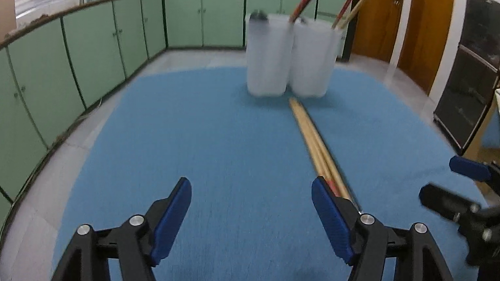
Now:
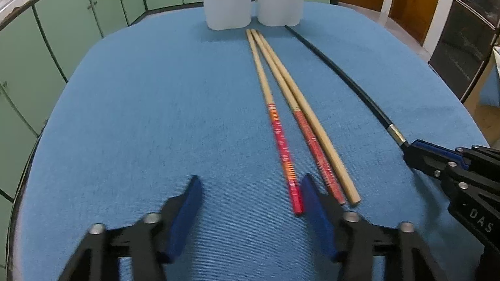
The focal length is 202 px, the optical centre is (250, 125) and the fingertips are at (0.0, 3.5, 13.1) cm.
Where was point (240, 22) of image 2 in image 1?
[278, 90]
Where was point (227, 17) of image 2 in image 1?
[267, 85]
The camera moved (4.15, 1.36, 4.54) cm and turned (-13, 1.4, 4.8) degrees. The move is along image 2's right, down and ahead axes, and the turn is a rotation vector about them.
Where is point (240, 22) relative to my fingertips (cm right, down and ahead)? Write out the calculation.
Match in image 1: (278, 90)
Lens distortion: large, but it has little effect on this depth
Corrected for the turn = (278, 90) rotated by (13, -1.4, -4.8) degrees = (270, 38)
Parallax in x = 270 - 240 = 30 px
Pixels from centre = 270 - 250 = 20 px
Depth = (focal length * move right - pixels from centre * move ahead) / parallax = (202 * 4.15 - 20 * 4.54) / 30 = (838.3 - 90.8) / 30 = 747.5 / 30 = 24.9 cm
Right of the camera: about -1.3 cm
Down from the camera: about -14.1 cm
Offset = (right, down, depth) - fingertips = (-1.3, -14.1, 24.9) - (0.0, 3.5, 13.1) = (-1.3, -17.6, 11.8) cm
Between the fingers? no
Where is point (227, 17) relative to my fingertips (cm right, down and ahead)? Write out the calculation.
Match in image 1: (267, 85)
Lens distortion: too large to triangulate
Depth by eye: about 24.1 cm
Right of the camera: about -3.1 cm
Down from the camera: about -14.5 cm
Offset = (right, down, depth) - fingertips = (-3.1, -14.5, 24.1) - (0.0, 3.5, 13.1) = (-3.1, -18.0, 11.0) cm
Between the fingers? no
